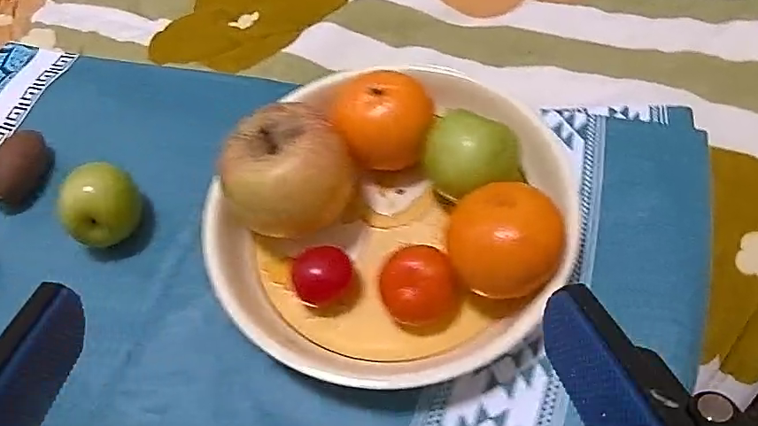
would the large apple be more than 0.04 meters across
1: No
2: Yes
Answer: 2
Give the depth of the large apple relative to the camera.
1: 0.264 meters
2: 0.485 meters
Answer: 1
So how far is the cream bowl seen at [563, 169] from the large apple seen at [289, 180]?
1: 0.145 meters
2: 0.093 meters
Answer: 1
Camera-to-cream bowl range?
1: 2.139 meters
2: 0.536 meters
3: 0.268 meters
4: 1.071 meters
Answer: 3
